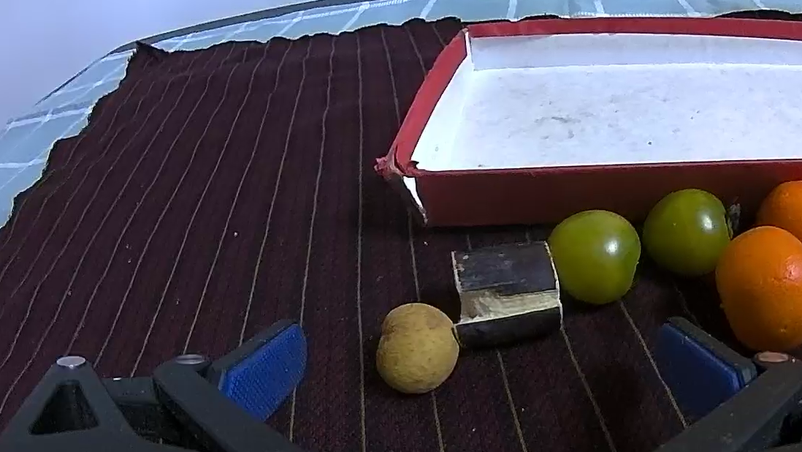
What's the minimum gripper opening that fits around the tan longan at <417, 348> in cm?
2.6 cm.
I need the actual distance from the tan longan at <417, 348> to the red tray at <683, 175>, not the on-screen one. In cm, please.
12.1 cm.
